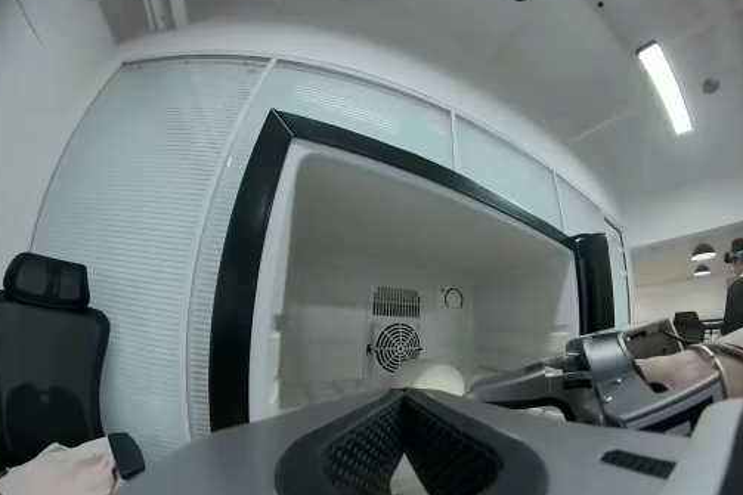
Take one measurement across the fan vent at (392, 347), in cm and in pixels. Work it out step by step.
Actual size ≈ 7.8 cm
Opposite edges: (376, 356), (417, 333)
Size in the image = √((417 - 376)² + (356 - 333)²) = 47 px
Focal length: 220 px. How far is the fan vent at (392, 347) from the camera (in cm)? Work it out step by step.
Distance = focal length × actual size / size in the image = 220 × 7.8 / 47 = 36.5 cm
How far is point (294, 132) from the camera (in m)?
0.117
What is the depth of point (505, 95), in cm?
154.6
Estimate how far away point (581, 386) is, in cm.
13.5
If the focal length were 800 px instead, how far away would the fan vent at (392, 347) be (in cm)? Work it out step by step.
Distance = focal length × actual size / size in the image = 800 × 7.8 / 47 = 132.8 cm
